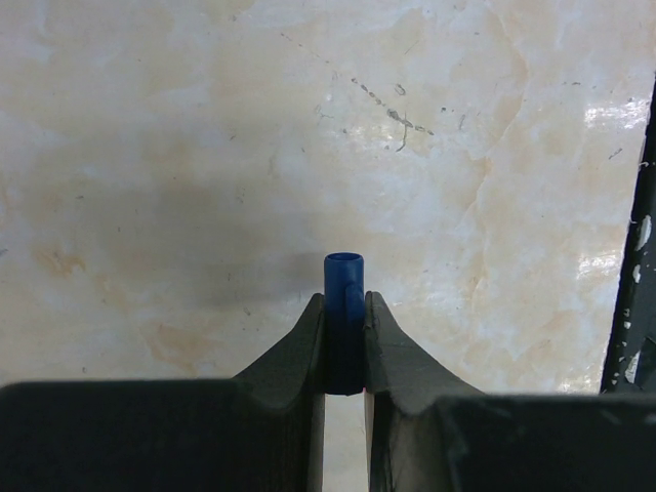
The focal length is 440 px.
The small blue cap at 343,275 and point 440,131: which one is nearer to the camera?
The small blue cap at 343,275, by the look of it.
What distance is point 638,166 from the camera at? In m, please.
About 0.160m from the camera.
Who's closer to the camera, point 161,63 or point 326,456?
Should be point 161,63.
